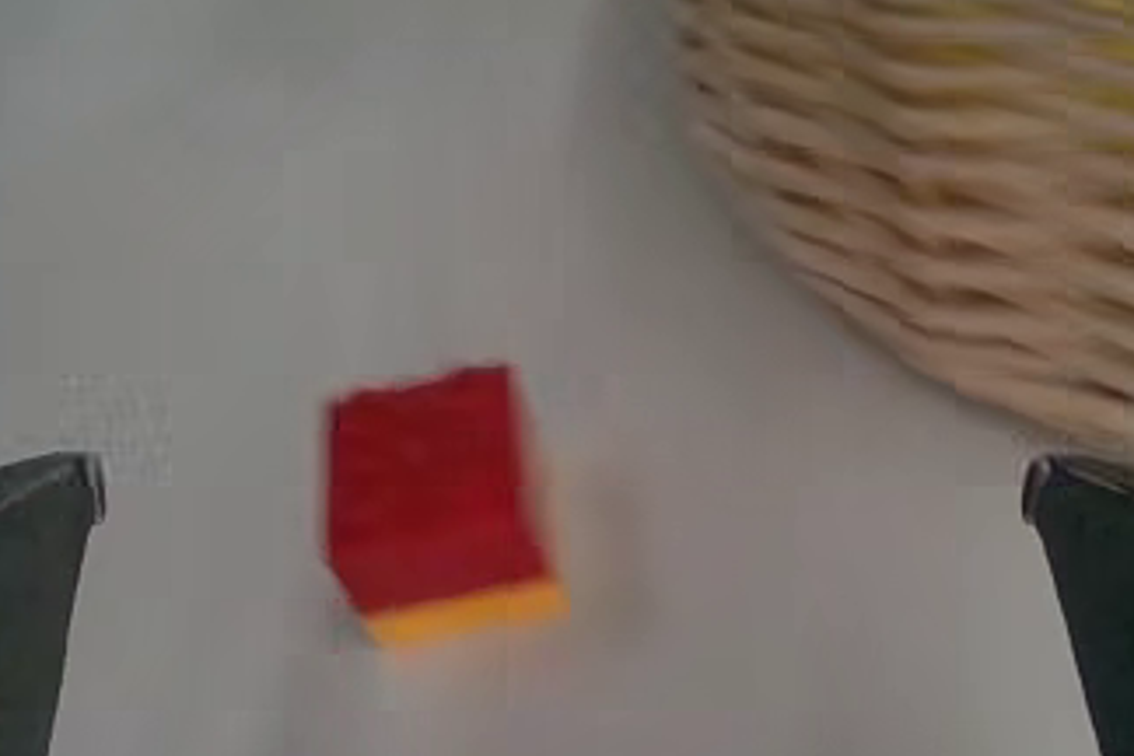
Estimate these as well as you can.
[INFO] the small red cube seen at (x=432, y=502) measured width: 0.03 m
[INFO] depth of the small red cube seen at (x=432, y=502): 0.19 m
